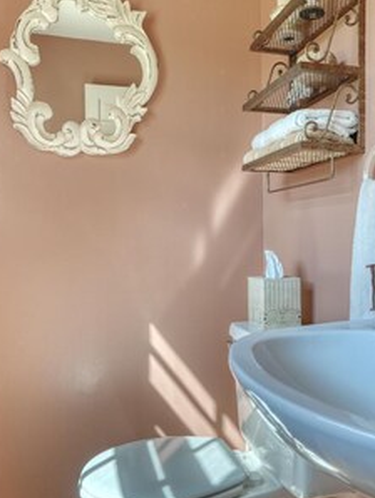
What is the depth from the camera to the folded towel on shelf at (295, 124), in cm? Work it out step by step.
Edges: (253, 136), (358, 124)
Actual size across the view ≈ 29.2 cm
Size in the image = √((358 - 253)² + (136 - 124)²) = 106 px
Focal length ≈ 460 px
Distance = focal length × actual size / size in the image = 460 × 29.2 / 106 = 126.7 cm
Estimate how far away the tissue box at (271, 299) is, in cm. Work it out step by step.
Edges: (247, 302), (302, 302)
Actual size across the view ≈ 18.3 cm
Size in the image = 302 - 247 = 55 px
Distance = focal length × actual size / size in the image = 460 × 18.3 / 55 = 153.1 cm
